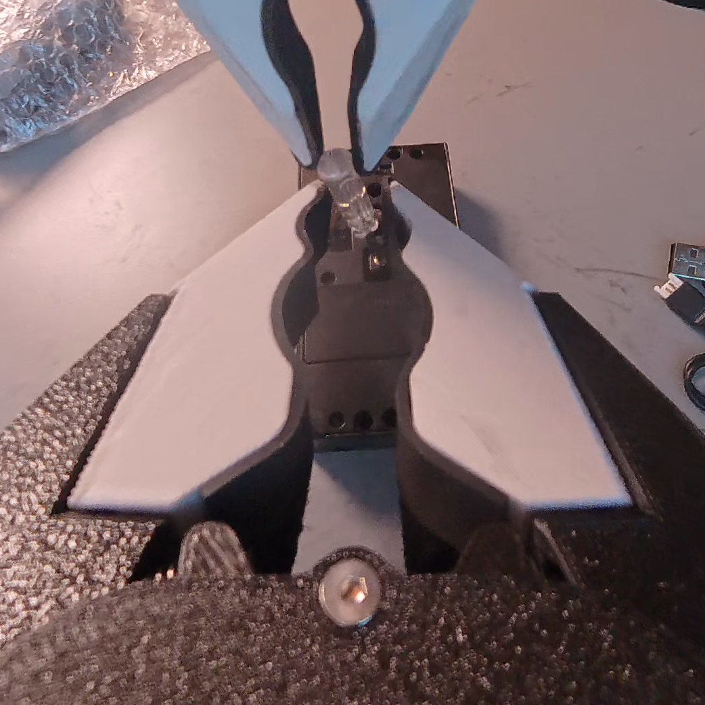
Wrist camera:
When the surface at column 351, row 416 and the surface at column 463, row 187 are compared by camera distance, the farther is the surface at column 463, row 187.
Measured in 3D, the distance from the surface at column 116, row 560 to the surface at column 463, row 187 is nineteen centimetres.
In camera coordinates, the surface at column 116, row 560 has a depth of six centimetres.
The surface at column 185, row 61 appears at a camera distance of twenty-four centimetres.
The distance from the camera to the surface at column 18, row 351 is twenty centimetres.
